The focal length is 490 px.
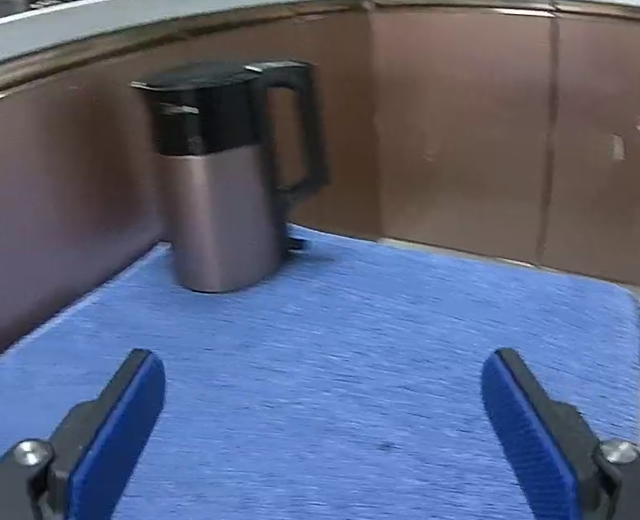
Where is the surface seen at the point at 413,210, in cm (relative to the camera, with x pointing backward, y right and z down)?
(-127.2, 25.0, -13.1)

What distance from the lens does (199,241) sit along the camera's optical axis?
51.9 cm

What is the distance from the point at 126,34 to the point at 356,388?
506 millimetres

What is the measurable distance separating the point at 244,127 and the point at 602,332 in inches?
16.35

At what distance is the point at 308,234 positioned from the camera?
0.648m

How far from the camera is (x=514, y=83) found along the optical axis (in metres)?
0.972

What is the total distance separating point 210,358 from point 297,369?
0.282ft

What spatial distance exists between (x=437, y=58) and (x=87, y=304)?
0.913 meters

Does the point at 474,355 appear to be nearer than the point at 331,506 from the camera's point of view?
No

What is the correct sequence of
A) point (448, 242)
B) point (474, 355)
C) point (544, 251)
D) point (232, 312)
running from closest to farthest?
point (474, 355) < point (232, 312) < point (544, 251) < point (448, 242)

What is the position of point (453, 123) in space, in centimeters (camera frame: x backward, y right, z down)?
(-109.5, 31.9, -32.4)

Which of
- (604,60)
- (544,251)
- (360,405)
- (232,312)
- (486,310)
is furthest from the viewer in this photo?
(544,251)

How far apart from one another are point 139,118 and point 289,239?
0.858 feet

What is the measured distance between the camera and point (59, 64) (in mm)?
470

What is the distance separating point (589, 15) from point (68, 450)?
3.593ft

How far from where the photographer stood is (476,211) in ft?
3.868

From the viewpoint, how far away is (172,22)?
59.6 centimetres

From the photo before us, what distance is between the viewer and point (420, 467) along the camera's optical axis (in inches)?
12.55

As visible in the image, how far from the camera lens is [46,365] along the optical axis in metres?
0.439

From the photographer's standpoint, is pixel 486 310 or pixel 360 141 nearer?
pixel 486 310

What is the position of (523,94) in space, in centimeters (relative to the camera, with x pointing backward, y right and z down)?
(-97.4, 45.8, -36.5)

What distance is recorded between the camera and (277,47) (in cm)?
81.2

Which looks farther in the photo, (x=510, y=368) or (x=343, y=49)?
(x=343, y=49)
